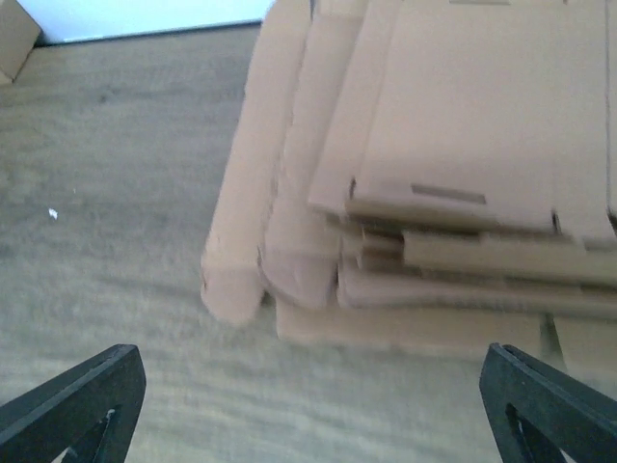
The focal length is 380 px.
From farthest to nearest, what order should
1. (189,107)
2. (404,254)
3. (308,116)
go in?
(189,107) > (308,116) > (404,254)

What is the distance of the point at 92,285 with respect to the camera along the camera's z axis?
316 millimetres

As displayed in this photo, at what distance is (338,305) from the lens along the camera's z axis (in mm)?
252

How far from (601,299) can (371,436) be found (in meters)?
0.154

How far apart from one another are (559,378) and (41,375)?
13.63 inches

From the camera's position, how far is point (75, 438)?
6.9cm

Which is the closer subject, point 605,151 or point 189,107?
point 605,151

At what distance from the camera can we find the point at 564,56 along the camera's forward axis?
0.932 feet

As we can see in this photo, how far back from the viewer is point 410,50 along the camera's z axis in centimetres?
31.5

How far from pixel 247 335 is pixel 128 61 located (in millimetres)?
361

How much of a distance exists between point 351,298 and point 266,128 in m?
0.189

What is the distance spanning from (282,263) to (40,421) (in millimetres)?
204

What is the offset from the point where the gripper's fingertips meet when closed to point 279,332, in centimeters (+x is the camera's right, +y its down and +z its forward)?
(-2.0, 3.3, 15.7)

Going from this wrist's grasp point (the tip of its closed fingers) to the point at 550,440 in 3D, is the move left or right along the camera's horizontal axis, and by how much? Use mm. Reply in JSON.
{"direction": "right", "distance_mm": 43}

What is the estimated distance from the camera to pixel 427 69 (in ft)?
0.996

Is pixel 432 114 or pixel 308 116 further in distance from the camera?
pixel 308 116

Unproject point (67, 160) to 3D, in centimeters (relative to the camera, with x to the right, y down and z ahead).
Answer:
(-24.8, -7.4, 38.7)

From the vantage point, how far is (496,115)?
0.275 m

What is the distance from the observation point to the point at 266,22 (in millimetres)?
394

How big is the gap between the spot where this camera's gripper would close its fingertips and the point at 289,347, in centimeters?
17.1

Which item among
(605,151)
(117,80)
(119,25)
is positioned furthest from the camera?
(119,25)

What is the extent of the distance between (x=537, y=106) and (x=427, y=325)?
7.07 inches

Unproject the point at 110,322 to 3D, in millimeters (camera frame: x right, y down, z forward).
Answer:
(-156, 72, 297)

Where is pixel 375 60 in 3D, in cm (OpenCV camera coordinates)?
(5.8, -14.4, 31.5)

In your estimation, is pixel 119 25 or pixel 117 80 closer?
pixel 117 80

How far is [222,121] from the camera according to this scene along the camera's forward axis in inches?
14.29

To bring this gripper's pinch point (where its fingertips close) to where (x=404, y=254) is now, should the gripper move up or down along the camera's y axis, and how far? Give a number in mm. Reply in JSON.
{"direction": "up", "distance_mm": 21}
